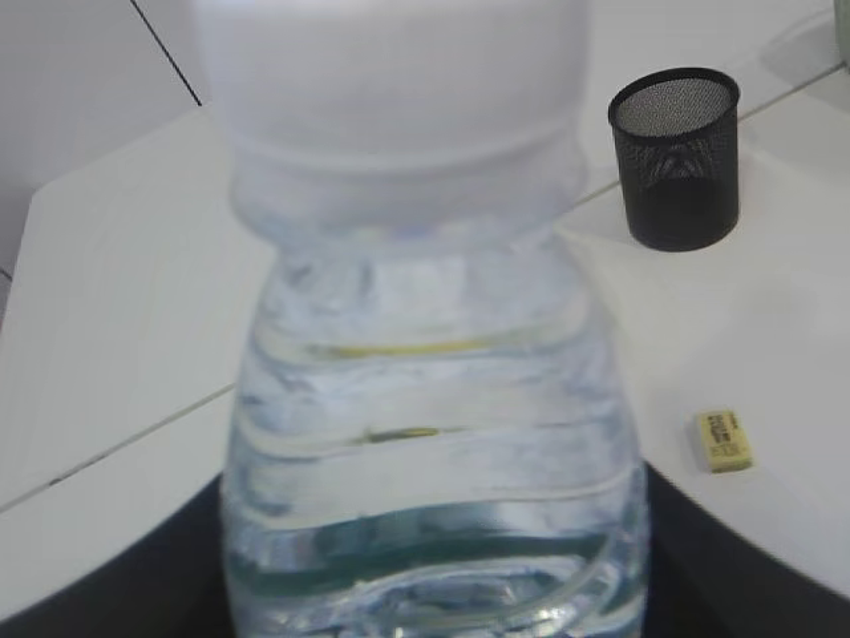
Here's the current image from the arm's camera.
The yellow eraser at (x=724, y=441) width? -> Something like 0.9 inches.
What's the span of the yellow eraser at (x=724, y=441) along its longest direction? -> My estimate is 1.3 inches.
